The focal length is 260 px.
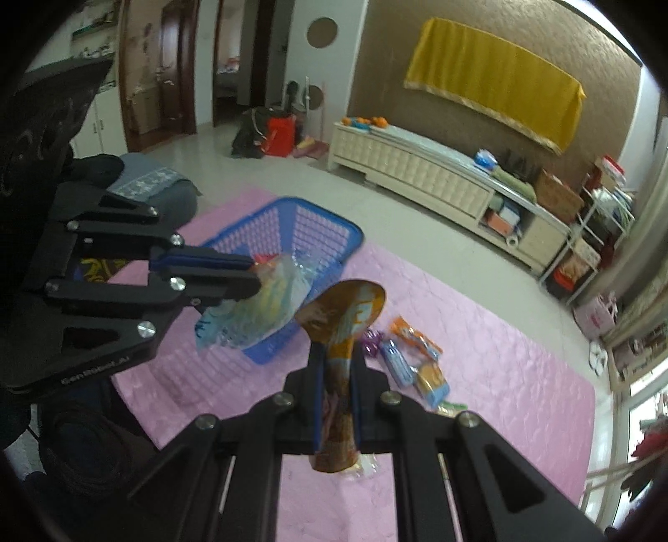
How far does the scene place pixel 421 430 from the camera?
6.1 cm

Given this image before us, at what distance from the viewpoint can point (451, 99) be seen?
120.0cm

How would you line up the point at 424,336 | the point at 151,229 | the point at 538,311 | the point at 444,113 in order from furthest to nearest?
the point at 444,113, the point at 538,311, the point at 424,336, the point at 151,229

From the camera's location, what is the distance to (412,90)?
1.358 metres

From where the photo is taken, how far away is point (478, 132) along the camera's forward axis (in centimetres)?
130.6

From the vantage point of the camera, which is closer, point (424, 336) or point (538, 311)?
point (424, 336)

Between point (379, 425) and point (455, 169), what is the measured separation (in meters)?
1.577

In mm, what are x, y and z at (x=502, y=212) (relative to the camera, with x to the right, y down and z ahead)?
(1027, -435, 1283)

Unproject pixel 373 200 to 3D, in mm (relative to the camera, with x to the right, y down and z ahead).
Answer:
(245, -528, 1567)

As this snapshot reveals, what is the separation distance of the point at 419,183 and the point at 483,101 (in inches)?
29.13

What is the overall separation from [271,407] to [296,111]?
220.6 cm

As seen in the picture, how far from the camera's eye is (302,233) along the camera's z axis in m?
0.473

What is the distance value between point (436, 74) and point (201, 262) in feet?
5.978

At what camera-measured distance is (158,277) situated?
9.4 centimetres

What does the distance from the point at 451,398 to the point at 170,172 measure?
3.512 feet

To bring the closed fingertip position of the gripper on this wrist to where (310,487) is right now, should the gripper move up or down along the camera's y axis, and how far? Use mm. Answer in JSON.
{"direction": "down", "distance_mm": 228}

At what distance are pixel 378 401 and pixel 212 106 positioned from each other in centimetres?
329.5

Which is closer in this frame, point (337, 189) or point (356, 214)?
point (356, 214)

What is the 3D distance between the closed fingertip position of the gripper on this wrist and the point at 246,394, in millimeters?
263

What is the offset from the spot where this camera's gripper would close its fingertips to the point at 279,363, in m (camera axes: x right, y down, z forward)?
(-0.086, 0.085, 0.237)

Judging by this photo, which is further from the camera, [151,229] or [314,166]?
[314,166]

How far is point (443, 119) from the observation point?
4.543ft

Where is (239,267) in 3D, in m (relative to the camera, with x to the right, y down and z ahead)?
(-0.051, -0.008, 0.129)

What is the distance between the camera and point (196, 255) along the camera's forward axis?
112mm

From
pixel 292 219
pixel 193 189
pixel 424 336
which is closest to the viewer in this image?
pixel 424 336

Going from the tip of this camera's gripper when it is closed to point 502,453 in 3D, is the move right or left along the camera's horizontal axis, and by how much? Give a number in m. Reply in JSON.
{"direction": "right", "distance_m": 0.045}

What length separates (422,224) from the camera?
4.837ft
